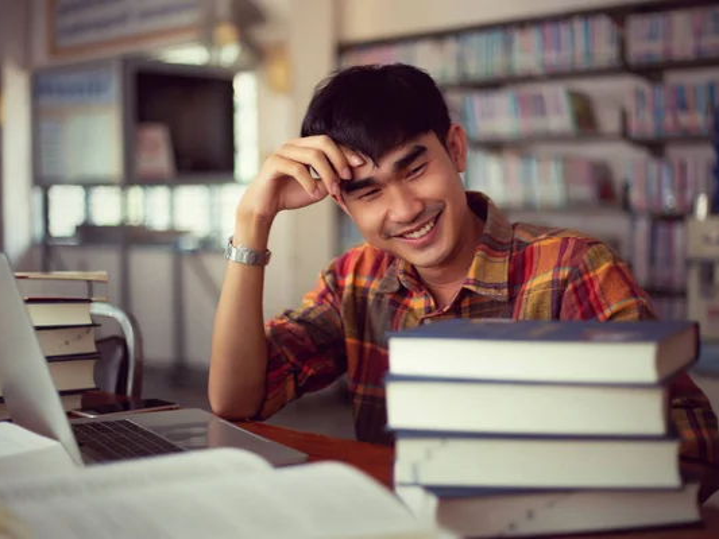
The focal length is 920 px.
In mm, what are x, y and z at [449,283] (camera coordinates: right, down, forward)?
(156, 24, 1580)

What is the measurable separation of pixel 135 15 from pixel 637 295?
6.17m

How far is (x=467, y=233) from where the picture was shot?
157 centimetres

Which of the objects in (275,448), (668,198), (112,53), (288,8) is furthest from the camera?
(112,53)

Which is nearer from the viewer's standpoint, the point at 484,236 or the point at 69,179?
the point at 484,236

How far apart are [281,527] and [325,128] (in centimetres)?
94

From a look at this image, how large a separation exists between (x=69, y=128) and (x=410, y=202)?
6.50m

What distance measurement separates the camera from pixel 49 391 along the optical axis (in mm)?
855

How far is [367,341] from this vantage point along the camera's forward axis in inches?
63.2

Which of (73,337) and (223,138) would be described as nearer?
(73,337)

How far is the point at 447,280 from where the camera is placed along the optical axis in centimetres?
158

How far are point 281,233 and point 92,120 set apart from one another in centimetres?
216

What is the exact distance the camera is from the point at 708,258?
135 inches

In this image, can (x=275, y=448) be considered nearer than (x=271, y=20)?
Yes

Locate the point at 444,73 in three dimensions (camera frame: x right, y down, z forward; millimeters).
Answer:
(453, -1047, 4899)

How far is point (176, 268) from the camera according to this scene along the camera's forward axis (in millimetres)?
6337

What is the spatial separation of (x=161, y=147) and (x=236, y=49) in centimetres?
119

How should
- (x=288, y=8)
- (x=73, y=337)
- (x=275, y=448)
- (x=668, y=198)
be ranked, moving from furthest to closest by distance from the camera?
(x=288, y=8) → (x=668, y=198) → (x=73, y=337) → (x=275, y=448)

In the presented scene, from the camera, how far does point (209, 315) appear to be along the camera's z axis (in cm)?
628

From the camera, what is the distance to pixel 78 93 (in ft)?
23.8

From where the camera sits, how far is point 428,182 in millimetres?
1438

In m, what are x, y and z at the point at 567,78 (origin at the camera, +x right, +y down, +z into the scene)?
(1.07, -0.98, 4.71)

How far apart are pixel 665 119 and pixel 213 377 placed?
10.9 feet
